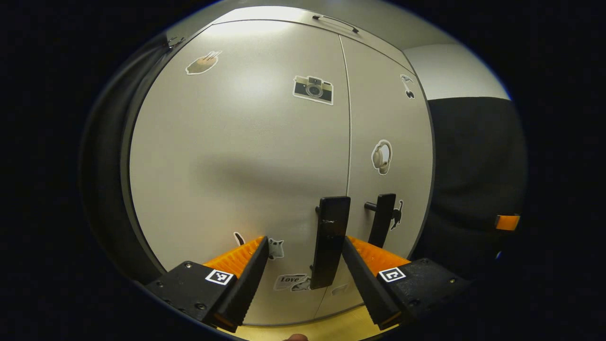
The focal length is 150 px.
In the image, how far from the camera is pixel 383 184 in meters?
0.187

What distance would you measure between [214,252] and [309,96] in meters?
0.222

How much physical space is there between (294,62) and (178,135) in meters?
0.160

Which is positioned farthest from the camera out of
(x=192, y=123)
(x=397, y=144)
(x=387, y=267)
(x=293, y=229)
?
(x=397, y=144)

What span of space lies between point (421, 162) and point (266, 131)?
0.272 metres

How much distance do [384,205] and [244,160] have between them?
14.9cm

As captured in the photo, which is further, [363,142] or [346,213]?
[363,142]

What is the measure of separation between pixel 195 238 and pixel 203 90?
0.176 meters

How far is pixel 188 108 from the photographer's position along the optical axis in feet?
0.350

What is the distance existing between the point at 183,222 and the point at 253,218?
8.0 cm

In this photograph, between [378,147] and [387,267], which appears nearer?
[387,267]

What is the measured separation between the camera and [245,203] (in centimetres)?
13.3

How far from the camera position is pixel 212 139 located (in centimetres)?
11.9

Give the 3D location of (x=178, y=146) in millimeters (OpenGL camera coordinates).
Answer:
(-121, 28, -107)

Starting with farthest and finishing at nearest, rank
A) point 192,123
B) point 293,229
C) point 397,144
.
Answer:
point 397,144, point 293,229, point 192,123

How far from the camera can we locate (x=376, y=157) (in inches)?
7.09

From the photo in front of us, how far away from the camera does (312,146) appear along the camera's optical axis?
0.496 feet

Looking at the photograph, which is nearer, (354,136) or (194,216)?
(194,216)

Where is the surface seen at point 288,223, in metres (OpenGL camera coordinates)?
(-0.016, -0.061, -0.148)

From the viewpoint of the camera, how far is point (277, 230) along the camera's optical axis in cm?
14.5

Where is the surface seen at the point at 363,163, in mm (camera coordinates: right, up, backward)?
(73, 11, -173)

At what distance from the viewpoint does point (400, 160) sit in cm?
19.8

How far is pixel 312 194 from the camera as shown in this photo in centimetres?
15.4
